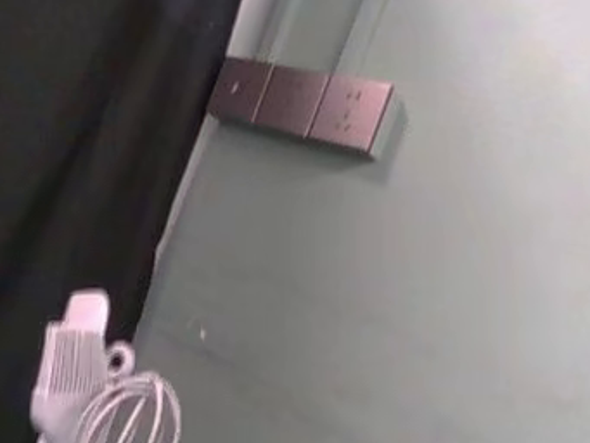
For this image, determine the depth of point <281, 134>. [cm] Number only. 92.9
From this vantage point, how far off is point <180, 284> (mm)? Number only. 967
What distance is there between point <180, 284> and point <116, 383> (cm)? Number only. 67.1
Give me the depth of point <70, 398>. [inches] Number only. 11.8
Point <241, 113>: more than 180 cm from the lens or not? no
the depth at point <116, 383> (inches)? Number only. 11.9
